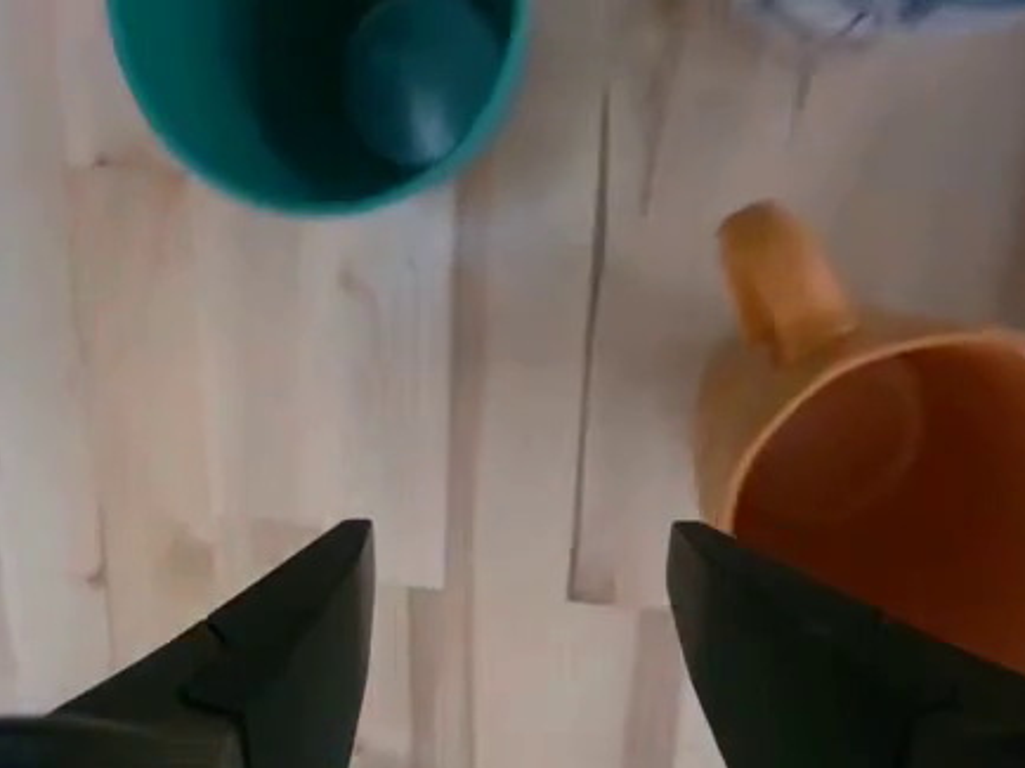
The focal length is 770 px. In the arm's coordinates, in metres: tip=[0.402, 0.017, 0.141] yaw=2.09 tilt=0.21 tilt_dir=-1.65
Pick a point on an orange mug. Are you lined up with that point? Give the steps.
Orange mug: at (945, 502)
Spot straight below the gripper: (581, 374)
Gap right in the image ≈ 0.102 m
Gap up in the image ≈ -0.026 m
Image right, in the arm's axes = (cos(yaw), sin(yaw)) = (cos(2.09), sin(2.09)) = (-0.496, 0.868)
Image up, in the arm's axes = (-sin(yaw), cos(yaw)) = (-0.868, -0.496)
Move = gap right × image right + gap up × image up = 0.102 × (-0.496, 0.868) + (-0.026) × (-0.868, -0.496) = (-0.028, 0.101) m
Target = tip + move = (0.402, 0.017) + (-0.028, 0.101) = (0.374, 0.118) m
Distance to move = √((-0.028)² + 0.101²) = 0.105 m
Lined up (within 0.02 m)? 0.105 ≥ 0.02, so no
